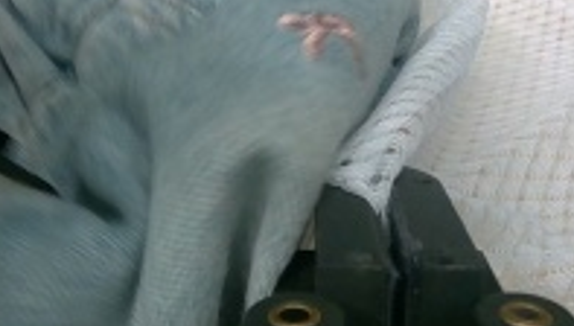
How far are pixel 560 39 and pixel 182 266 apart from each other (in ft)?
0.689

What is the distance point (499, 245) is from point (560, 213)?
0.085 ft

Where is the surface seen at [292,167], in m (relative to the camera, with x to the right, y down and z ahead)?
(0.001, 0.001, 0.103)

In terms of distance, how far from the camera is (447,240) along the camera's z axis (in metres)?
0.082

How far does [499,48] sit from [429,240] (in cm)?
19.7

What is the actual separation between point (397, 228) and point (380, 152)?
2.3cm

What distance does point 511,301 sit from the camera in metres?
0.072

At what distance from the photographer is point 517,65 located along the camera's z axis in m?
0.252

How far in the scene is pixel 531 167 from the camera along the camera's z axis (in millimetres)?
230

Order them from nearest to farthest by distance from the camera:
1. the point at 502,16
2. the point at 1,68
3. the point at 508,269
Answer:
the point at 1,68 < the point at 508,269 < the point at 502,16

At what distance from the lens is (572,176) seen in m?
0.226

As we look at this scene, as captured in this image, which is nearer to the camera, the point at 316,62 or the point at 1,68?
the point at 316,62

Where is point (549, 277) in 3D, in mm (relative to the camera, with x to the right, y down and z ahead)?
(90, 39, 211)

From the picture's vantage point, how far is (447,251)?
79 millimetres

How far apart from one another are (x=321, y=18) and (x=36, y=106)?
81 millimetres

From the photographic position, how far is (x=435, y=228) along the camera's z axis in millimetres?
86

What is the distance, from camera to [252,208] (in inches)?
4.16

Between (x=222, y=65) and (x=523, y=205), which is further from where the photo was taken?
(x=523, y=205)

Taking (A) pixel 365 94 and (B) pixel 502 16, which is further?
(B) pixel 502 16

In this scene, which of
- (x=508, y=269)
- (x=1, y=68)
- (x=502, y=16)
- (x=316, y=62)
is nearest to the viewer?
(x=316, y=62)

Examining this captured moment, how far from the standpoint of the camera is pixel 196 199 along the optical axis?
10.4cm

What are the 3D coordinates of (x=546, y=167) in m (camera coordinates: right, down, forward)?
(0.096, 0.002, 0.229)
